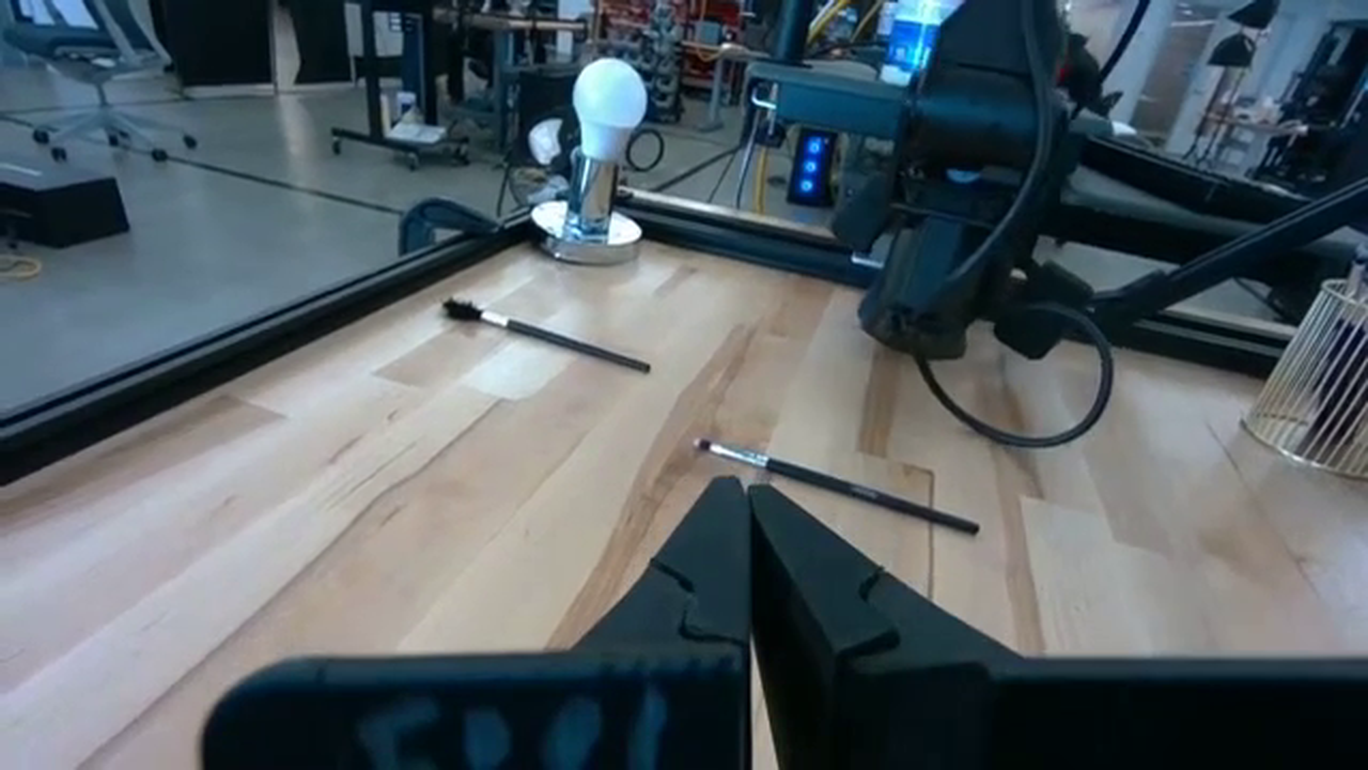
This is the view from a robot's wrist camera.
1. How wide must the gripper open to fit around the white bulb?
54 millimetres
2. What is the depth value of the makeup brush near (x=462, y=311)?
459 millimetres
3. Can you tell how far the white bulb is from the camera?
537 millimetres
